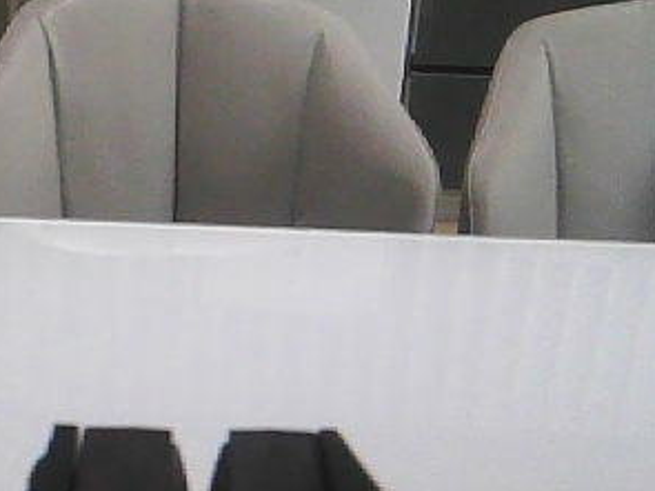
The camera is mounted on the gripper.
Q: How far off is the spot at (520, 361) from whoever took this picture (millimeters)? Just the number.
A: 675
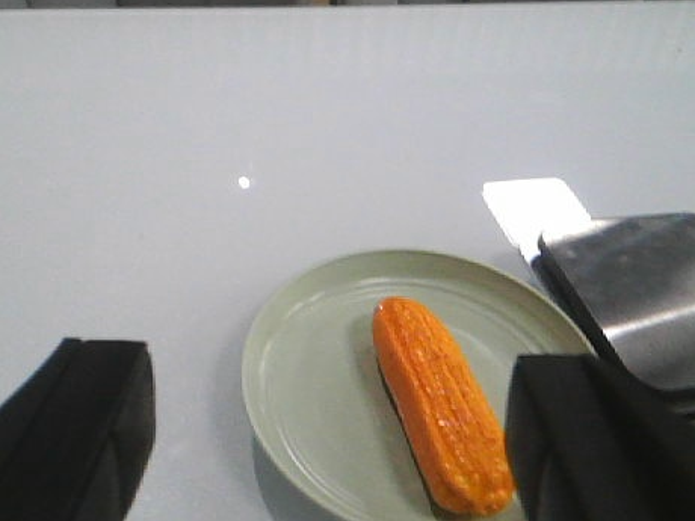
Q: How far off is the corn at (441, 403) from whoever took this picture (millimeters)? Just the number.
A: 369
